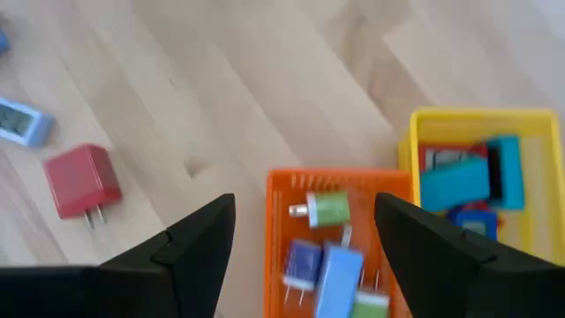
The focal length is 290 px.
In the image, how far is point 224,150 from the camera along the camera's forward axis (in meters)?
0.281

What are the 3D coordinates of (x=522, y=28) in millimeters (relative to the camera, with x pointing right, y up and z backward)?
(243, 130, -287)

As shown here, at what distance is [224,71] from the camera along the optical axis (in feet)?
0.953

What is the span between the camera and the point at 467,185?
0.237 m

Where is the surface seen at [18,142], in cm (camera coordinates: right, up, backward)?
(-25.0, 1.5, -27.1)

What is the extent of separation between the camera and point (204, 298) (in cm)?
7.7

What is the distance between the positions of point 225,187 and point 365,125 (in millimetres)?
148

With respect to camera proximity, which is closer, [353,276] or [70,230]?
[353,276]

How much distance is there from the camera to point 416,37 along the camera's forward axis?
289 millimetres

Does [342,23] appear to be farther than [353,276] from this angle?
Yes

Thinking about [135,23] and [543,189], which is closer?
[543,189]

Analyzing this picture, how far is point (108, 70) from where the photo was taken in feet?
0.963

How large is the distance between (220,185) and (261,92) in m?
0.101

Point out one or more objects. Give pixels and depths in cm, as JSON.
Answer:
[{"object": "yellow bin", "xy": [539, 168], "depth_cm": 22.6}, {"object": "orange bin", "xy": [340, 256], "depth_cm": 21.9}]

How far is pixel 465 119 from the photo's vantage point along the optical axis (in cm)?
22.5

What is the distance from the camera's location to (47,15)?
0.302m

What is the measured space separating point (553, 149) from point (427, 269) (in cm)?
22.5

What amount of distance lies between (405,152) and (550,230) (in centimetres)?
12.0
